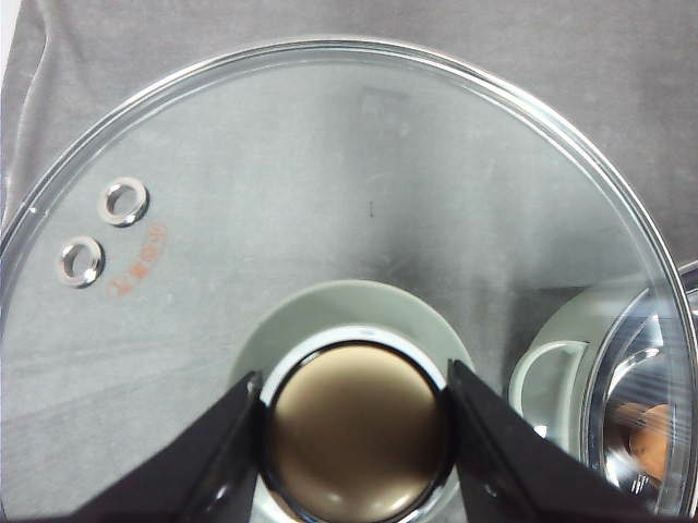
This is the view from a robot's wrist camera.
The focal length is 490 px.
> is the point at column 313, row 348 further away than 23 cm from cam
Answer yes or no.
No
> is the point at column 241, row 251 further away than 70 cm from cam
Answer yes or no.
No
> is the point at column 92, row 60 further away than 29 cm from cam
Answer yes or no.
Yes
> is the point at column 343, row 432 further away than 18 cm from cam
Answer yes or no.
No
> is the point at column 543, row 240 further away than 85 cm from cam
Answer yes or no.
No
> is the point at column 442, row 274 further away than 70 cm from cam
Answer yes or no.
No
